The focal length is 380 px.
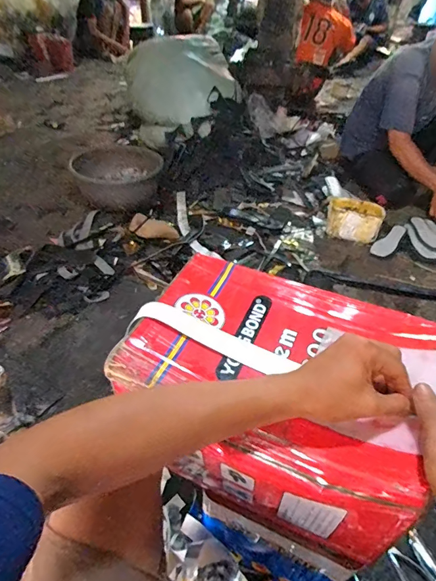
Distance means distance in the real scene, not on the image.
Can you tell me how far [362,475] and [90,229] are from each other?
1.368 m

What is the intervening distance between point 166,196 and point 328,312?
1.320m

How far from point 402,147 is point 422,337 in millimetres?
1406

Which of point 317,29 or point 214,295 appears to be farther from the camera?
point 317,29

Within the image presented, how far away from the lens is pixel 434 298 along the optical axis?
127.5 centimetres

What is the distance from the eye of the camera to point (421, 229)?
152.4 cm

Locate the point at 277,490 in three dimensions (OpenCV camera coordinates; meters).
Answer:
(0.061, 0.206, 0.393)

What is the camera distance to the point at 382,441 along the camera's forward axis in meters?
0.380

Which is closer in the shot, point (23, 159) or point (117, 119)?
point (23, 159)

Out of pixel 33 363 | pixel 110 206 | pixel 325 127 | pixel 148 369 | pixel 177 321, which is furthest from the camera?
pixel 325 127

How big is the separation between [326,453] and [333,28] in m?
2.572

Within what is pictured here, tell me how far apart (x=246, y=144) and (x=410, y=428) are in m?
1.739

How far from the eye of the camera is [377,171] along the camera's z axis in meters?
1.743

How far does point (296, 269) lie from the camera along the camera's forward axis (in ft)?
4.307

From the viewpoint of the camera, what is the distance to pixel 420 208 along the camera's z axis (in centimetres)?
163.5

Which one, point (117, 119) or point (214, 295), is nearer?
point (214, 295)

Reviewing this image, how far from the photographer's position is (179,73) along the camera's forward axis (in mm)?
1820

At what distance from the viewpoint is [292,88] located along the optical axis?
2147 mm

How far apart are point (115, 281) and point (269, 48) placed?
1.598 metres

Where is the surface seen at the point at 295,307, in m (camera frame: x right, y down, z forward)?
(0.104, 0.023, 0.515)

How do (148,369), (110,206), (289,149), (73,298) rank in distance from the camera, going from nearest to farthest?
(148,369), (73,298), (110,206), (289,149)

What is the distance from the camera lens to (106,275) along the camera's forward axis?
1.235m

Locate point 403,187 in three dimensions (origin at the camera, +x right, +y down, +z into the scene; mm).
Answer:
(814, -451, 1677)
